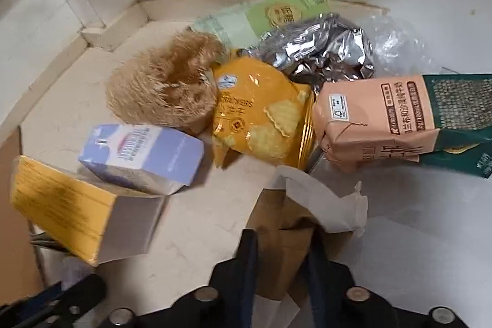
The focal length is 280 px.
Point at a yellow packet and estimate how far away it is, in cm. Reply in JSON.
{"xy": [263, 111], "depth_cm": 13.8}
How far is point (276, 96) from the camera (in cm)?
13.9
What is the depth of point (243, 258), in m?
0.092
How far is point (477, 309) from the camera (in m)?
0.102
